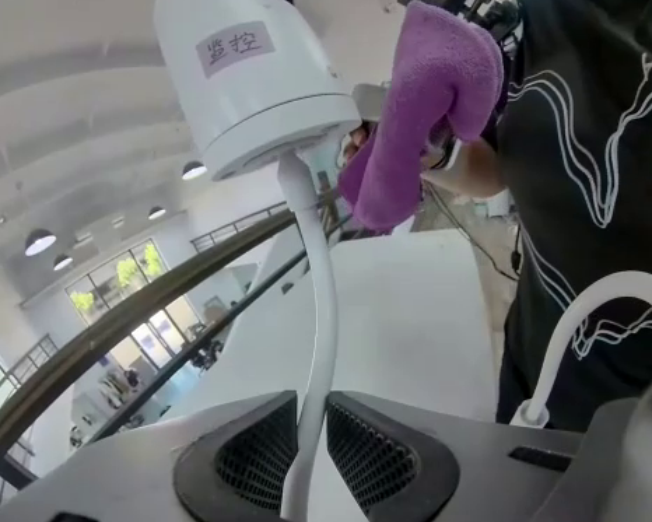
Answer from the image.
What's the depth of pixel x=482, y=287 in this frame (cm)? Answer in JSON.
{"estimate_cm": 50.9}
In terms of distance from the camera, does pixel x=491, y=224 exceed pixel x=157, y=205? Answer in JSON.
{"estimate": false}
Which of pixel x=156, y=293 and pixel x=280, y=114 is at the greater distance from the camera? Answer in JSON.
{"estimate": "pixel x=156, y=293"}
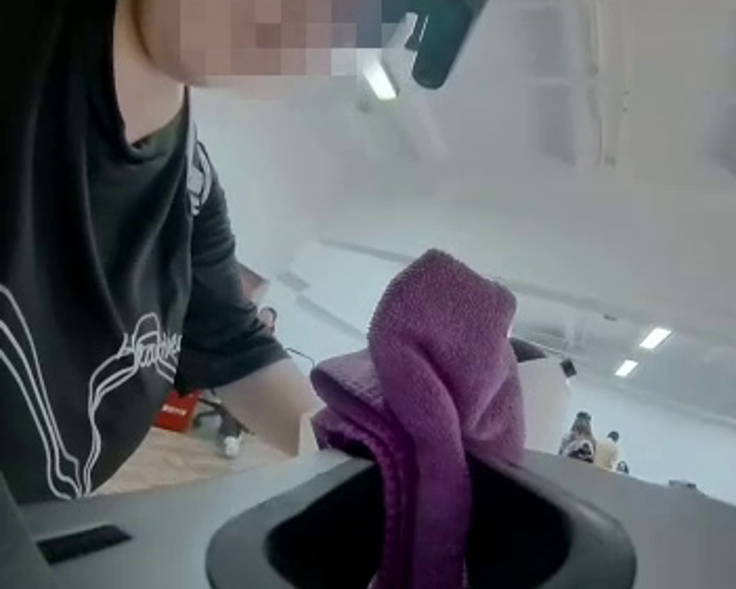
What's the depth of pixel x=579, y=93 in this frame (cm)? Answer in JSON.
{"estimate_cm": 176.4}
In terms of distance from the camera, does pixel x=447, y=166 exceed pixel x=529, y=242? Answer in JSON.
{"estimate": true}
Which of pixel x=537, y=93 and pixel x=250, y=252 is at the greater distance from the camera? Answer in JSON.
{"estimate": "pixel x=250, y=252"}
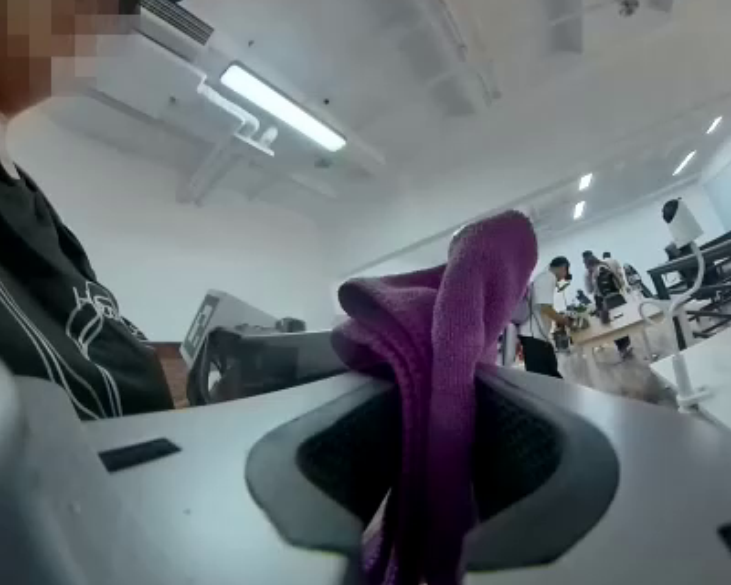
What's the depth of pixel x=461, y=216 in this frame (cm)? Answer in JSON.
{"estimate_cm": 290.3}
In terms of distance from the camera, does pixel x=296, y=220 exceed pixel x=315, y=10? Answer in JSON.
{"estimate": true}
